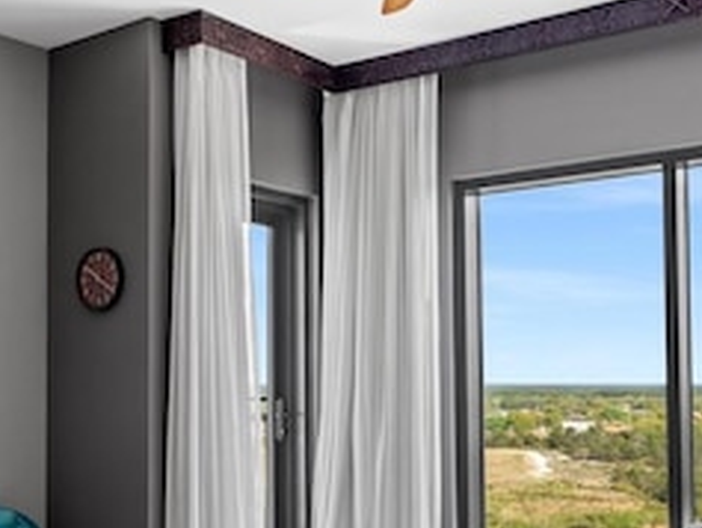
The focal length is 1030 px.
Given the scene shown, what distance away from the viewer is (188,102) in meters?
4.69

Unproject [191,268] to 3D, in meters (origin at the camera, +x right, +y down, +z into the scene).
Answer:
(-0.72, 0.02, 4.59)

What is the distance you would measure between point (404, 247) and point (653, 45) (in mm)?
1403

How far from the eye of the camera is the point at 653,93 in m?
4.80

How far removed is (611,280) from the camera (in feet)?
16.2

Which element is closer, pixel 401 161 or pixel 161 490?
pixel 161 490

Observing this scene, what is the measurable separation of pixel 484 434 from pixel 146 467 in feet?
5.69

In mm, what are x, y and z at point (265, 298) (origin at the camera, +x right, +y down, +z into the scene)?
(-476, 192, 5591)

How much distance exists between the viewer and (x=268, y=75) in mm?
5335

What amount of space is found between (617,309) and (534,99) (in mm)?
1058

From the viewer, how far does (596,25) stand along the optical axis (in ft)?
15.8

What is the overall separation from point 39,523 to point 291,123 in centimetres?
240

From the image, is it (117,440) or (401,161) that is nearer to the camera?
(117,440)

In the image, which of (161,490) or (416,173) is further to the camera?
(416,173)

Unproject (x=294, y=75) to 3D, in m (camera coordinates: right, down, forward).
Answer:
(-0.30, -0.92, 5.34)

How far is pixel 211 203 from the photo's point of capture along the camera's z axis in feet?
15.4

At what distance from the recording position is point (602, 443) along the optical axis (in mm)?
4849

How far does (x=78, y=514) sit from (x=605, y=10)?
10.6ft

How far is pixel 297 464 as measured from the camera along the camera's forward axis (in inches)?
214

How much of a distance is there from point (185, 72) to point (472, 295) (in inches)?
70.0

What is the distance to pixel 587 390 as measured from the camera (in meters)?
4.92
